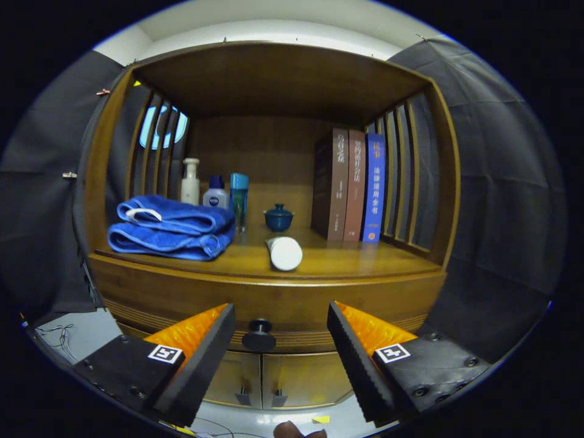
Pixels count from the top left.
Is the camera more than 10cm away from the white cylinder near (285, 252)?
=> Yep.
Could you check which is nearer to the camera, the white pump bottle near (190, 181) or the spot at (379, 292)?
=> The spot at (379, 292).
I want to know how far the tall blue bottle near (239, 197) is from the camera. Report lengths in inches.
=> Roughly 15.7in.
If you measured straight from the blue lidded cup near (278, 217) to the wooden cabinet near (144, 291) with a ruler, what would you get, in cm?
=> Roughly 30.7cm.
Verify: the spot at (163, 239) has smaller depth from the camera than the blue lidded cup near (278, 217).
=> Yep.
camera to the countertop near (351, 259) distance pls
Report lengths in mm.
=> Roughly 275mm.
